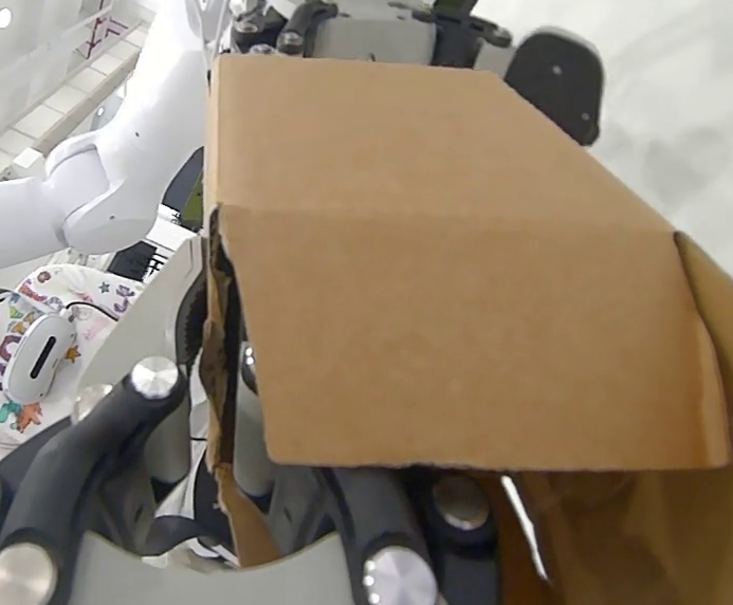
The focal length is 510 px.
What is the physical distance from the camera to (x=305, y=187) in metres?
0.087

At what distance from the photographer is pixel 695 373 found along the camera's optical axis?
0.282ft

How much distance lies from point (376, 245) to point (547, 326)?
0.029 m

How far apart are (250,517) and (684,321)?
81mm

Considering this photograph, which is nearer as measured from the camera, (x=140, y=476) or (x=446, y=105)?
(x=140, y=476)

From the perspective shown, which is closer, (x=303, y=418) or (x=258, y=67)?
(x=303, y=418)

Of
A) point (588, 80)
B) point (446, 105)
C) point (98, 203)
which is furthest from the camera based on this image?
point (98, 203)

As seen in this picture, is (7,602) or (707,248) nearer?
(7,602)

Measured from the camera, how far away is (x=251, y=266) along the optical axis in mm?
76

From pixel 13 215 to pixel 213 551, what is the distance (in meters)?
0.635

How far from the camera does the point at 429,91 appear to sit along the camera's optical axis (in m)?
0.125

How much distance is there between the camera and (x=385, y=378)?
0.253ft

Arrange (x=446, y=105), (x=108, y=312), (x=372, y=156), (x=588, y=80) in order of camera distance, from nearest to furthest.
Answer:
(x=372, y=156), (x=446, y=105), (x=588, y=80), (x=108, y=312)

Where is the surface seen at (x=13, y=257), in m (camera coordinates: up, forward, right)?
(0.040, 0.431, -0.341)

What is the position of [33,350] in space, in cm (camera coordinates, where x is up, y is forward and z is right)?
(-8.4, 72.0, -51.9)

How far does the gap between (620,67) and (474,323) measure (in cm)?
25.5

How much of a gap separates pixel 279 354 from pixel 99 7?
22.869ft

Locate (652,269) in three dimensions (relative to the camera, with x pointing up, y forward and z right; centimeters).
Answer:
(0.6, 9.2, 4.6)

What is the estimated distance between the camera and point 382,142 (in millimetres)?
104

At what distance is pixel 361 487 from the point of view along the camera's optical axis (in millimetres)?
72

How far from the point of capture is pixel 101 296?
0.830m

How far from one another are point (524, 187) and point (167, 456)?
79 millimetres

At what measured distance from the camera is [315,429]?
2.87 inches
